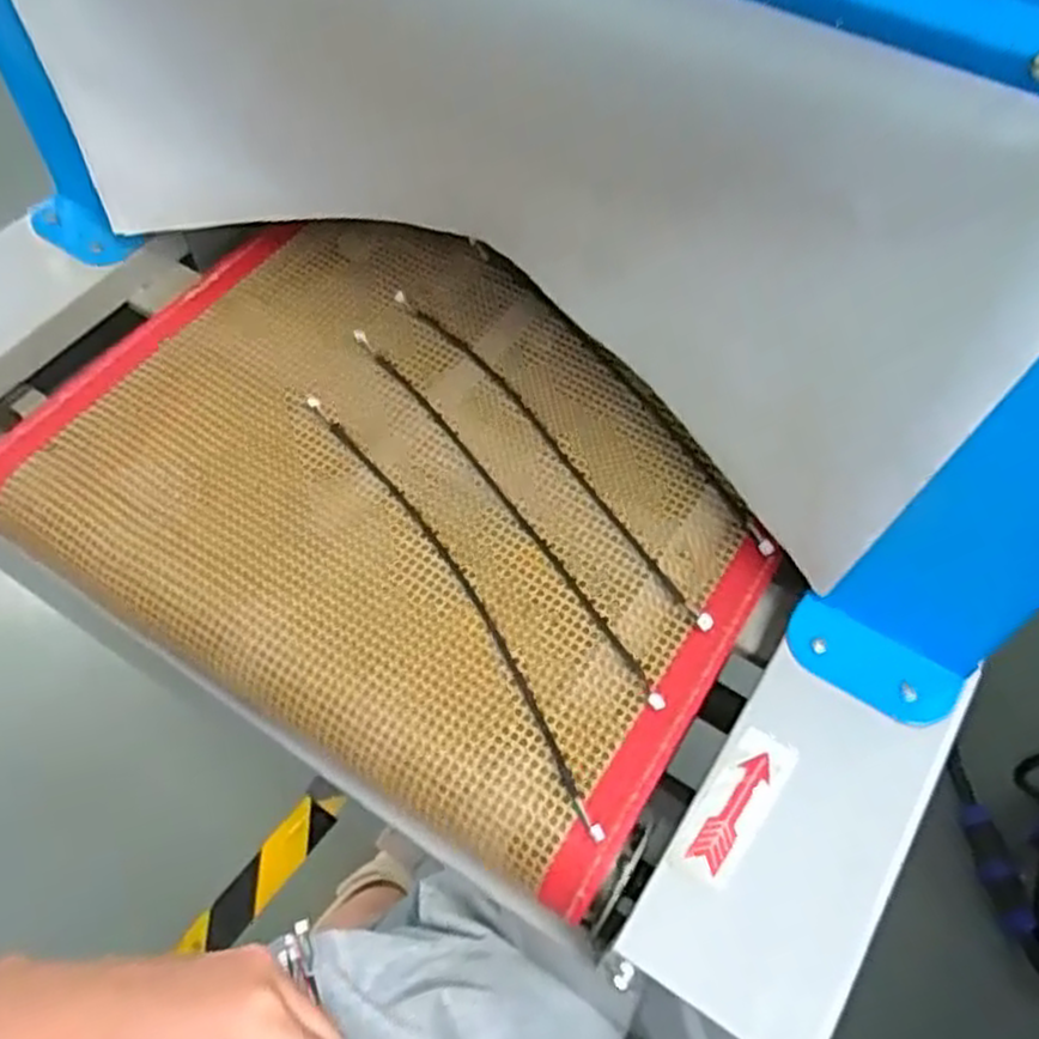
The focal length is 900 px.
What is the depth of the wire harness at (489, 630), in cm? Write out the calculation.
Edge pixels: (312, 397), (604, 838)
Real size ≈ 26.5 cm
Size in pixels = sqrt((604 - 312)^2 + (838 - 397)^2) = 529 px
Distance = focal length * real size / size in pixels = 900 * 26.5 / 529 = 45.1 cm
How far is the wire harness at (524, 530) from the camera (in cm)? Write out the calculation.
Edge pixels: (361, 331), (663, 704)
Real size ≈ 25.7 cm
Size in pixels = sqrt((663 - 361)^2 + (704 - 331)^2) = 480 px
Distance = focal length * real size / size in pixels = 900 * 25.7 / 480 = 48.2 cm
